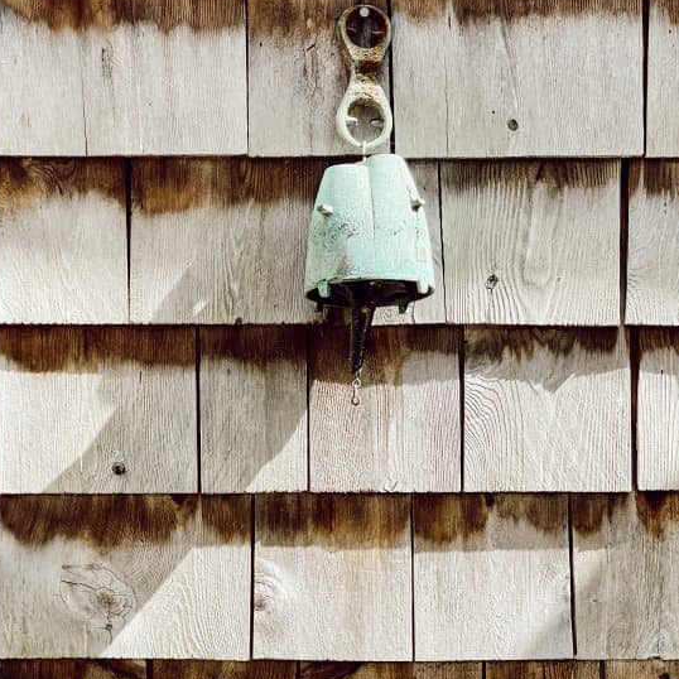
Query: How big is the metal ring hook along its longest side?
Result: 11.4 centimetres
